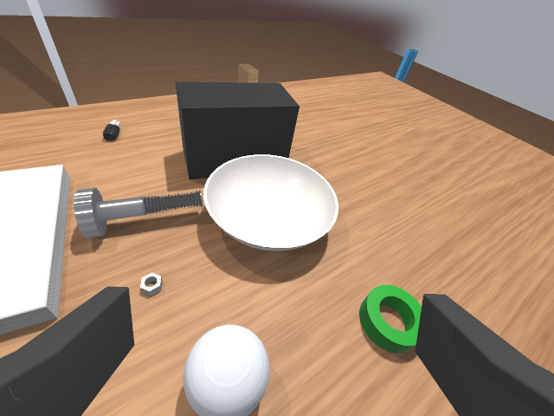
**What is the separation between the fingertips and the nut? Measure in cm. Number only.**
19.9

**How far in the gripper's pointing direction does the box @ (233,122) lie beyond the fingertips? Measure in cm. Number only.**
25.4

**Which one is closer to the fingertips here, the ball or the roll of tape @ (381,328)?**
ball

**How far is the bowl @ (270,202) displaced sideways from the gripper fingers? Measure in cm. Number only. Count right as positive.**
-0.9

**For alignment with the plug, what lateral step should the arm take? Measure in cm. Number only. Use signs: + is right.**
-23.5

